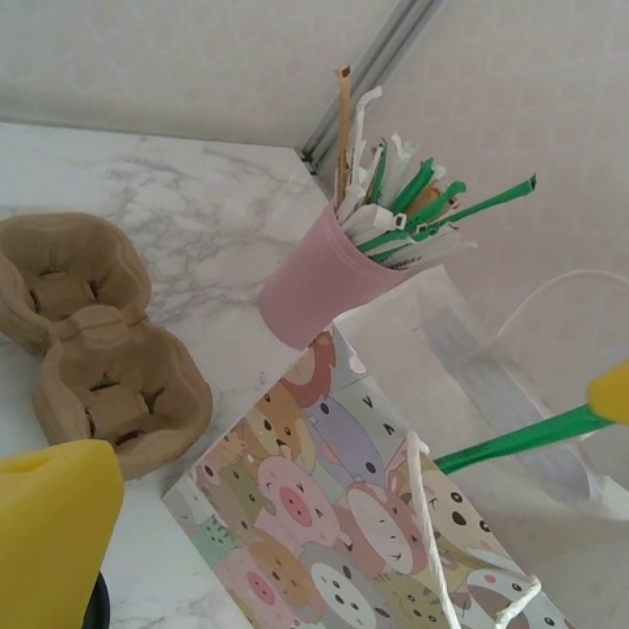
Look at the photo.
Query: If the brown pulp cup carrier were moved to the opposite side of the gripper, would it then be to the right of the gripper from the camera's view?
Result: Yes
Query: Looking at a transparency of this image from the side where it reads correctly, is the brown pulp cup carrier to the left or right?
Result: Left
